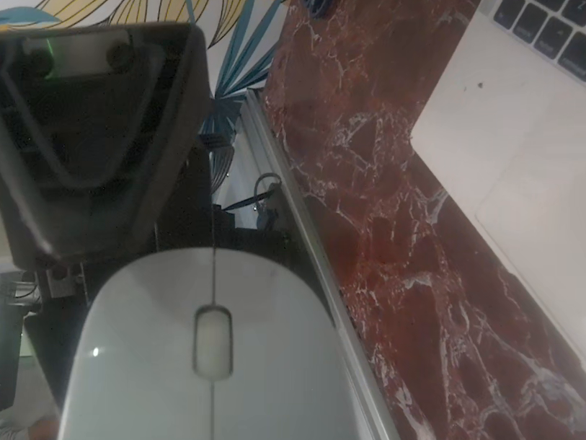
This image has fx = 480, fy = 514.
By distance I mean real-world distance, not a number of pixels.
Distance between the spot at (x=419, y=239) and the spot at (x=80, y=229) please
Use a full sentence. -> The distance separating the spot at (x=419, y=239) and the spot at (x=80, y=229) is roughly 329 mm.
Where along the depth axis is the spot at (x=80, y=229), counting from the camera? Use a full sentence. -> The depth of the spot at (x=80, y=229) is 77 mm.
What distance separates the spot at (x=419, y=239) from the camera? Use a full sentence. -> Looking through the camera, the spot at (x=419, y=239) is about 381 mm away.
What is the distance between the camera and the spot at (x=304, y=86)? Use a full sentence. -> Along the camera's viewing axis, the spot at (x=304, y=86) is 581 mm out.
